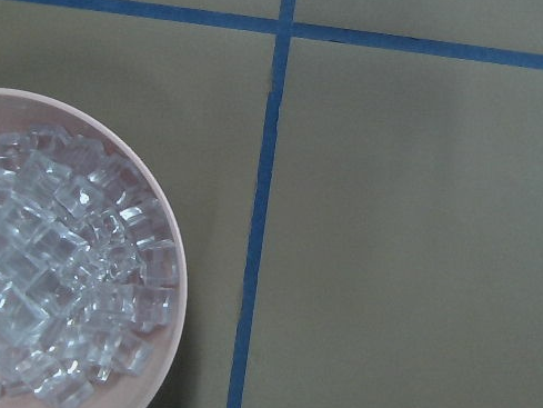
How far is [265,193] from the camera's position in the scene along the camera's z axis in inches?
14.11

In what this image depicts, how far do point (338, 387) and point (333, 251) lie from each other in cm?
9.6

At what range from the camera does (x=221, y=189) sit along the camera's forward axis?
359 mm

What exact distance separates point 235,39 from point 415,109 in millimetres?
134

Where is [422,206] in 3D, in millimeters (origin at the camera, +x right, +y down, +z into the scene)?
(106, 2, 357)

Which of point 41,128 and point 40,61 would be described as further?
point 40,61

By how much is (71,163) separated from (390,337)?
24.0 cm

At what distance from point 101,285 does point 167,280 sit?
0.039m

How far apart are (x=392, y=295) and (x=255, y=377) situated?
11.2 cm

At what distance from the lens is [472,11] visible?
0.352 meters

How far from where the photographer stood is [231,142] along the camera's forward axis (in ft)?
1.172

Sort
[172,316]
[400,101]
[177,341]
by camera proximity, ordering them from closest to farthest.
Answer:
1. [177,341]
2. [172,316]
3. [400,101]

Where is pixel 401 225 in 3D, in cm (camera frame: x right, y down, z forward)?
(9.1, 1.5, 35.8)

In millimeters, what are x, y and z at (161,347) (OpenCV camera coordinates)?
(-64, 83, 302)

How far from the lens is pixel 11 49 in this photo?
1.172 feet

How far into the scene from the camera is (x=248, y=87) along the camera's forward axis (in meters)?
0.356

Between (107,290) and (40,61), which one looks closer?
(107,290)

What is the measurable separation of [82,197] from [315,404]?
0.211 m

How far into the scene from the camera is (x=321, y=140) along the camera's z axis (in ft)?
1.170

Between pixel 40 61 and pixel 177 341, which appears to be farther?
pixel 40 61

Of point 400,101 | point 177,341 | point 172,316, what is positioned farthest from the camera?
point 400,101

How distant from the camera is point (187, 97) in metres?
0.356

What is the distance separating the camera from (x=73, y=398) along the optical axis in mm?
317
